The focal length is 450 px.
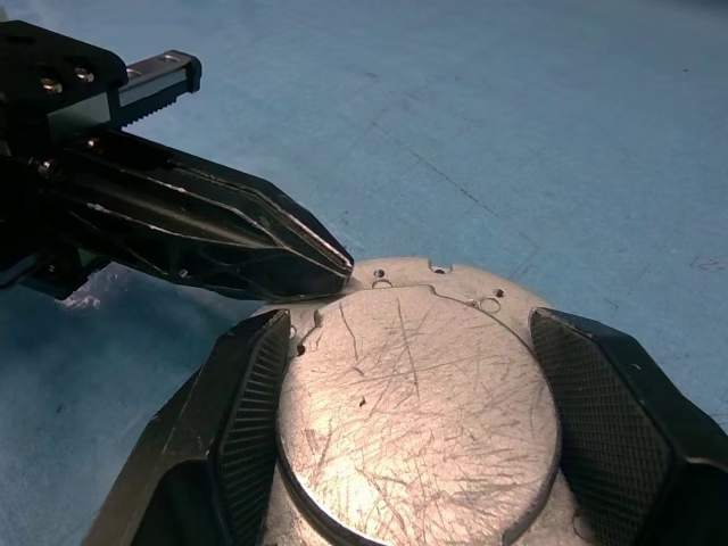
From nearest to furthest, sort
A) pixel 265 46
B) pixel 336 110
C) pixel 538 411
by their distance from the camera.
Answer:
pixel 538 411
pixel 336 110
pixel 265 46

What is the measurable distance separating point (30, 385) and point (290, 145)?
0.143 metres

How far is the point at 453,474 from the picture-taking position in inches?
3.11

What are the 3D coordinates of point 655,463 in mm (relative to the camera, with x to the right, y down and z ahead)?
(41, 26, 61)

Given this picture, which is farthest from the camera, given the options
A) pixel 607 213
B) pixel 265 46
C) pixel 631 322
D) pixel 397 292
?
pixel 265 46

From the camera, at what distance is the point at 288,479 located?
0.266ft

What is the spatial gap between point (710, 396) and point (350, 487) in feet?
0.379

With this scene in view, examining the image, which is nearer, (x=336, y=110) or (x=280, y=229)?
(x=280, y=229)

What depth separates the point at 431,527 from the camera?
0.073 metres

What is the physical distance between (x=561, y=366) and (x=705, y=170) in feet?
0.614

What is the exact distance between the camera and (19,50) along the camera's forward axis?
99 millimetres

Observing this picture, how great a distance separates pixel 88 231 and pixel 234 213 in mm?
38

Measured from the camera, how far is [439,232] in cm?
17.9

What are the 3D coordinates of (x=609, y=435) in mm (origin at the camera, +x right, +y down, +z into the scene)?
(40, 26, 71)

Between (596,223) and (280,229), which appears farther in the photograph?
(596,223)

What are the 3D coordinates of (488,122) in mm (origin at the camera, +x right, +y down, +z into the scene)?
(67, -79, 230)

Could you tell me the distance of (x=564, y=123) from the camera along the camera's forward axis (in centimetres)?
23.0

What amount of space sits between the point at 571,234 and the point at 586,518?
128 millimetres

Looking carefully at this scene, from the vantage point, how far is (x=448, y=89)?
25.0 centimetres

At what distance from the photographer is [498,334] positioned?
0.329 ft

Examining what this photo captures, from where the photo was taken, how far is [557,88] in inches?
10.00

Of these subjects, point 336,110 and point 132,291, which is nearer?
point 132,291

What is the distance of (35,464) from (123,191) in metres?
0.074
